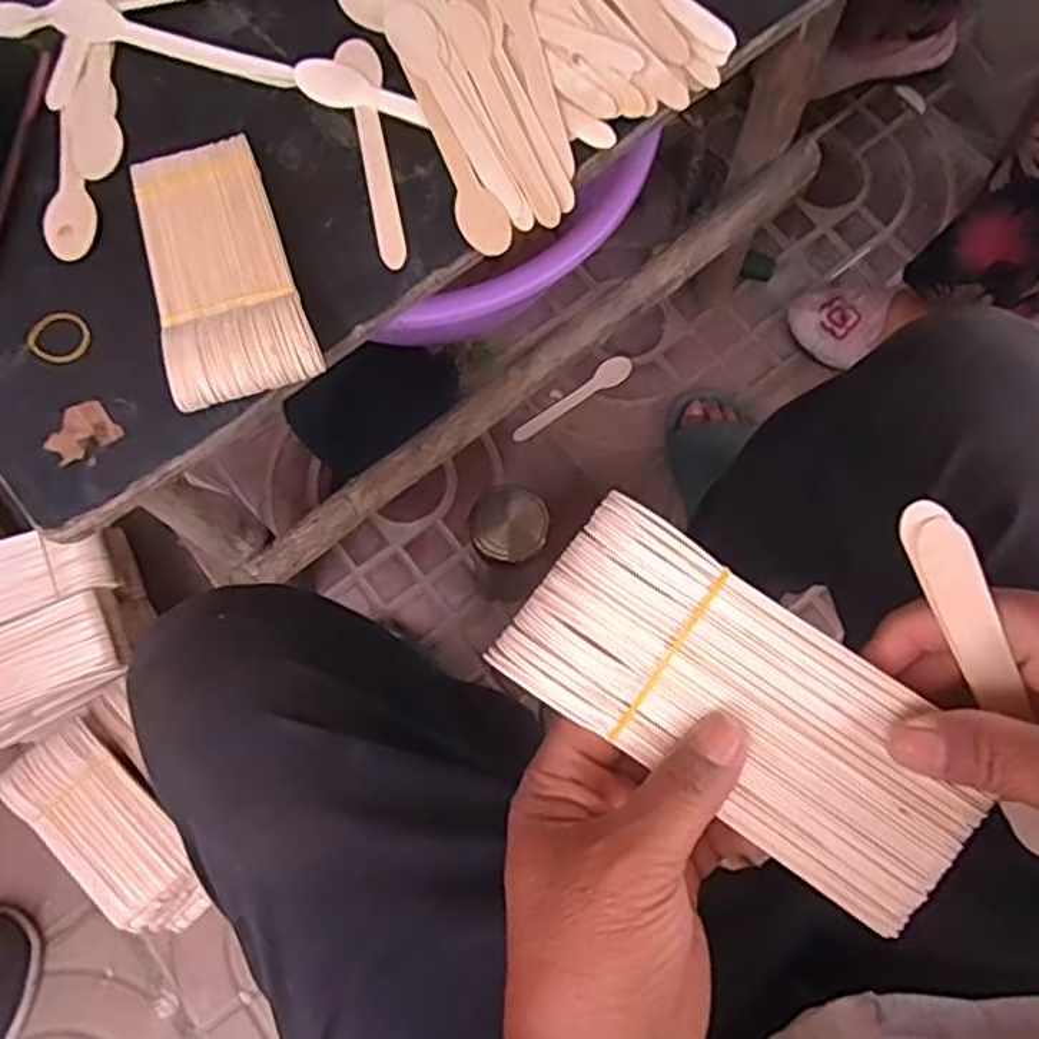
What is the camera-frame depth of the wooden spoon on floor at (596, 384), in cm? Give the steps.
Edges: (517, 443), (630, 358)
True size across the view ≈ 15.6 cm
Size in the image = √((630 − 517)² + (443 − 358)²) = 141 px
Focal length ≈ 810 px
Distance from the camera = focal length × true size / size in the image = 810 × 15.6 / 141 = 89.6 cm
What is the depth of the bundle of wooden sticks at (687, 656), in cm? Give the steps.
Edges: (546, 573), (957, 856)
True size across the view ≈ 16.5 cm
Size in the image = √((957 − 546)² + (856 − 573)²) = 499 px
Distance from the camera = focal length × true size / size in the image = 810 × 16.5 / 499 = 26.8 cm
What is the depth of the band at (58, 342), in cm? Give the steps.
Edges: (25, 338), (92, 338)
True size across the view ≈ 3.8 cm
Size in the image = 92 − 25 = 67 px
Distance from the camera = focal length × true size / size in the image = 810 × 3.8 / 67 = 45.9 cm
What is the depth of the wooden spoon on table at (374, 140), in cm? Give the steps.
Edges: (352, 39), (405, 263)
True size across the view ≈ 13.8 cm
Size in the image = √((405 − 352)² + (263 − 39)²) = 230 px
Distance from the camera = focal length × true size / size in the image = 810 × 13.8 / 230 = 48.6 cm
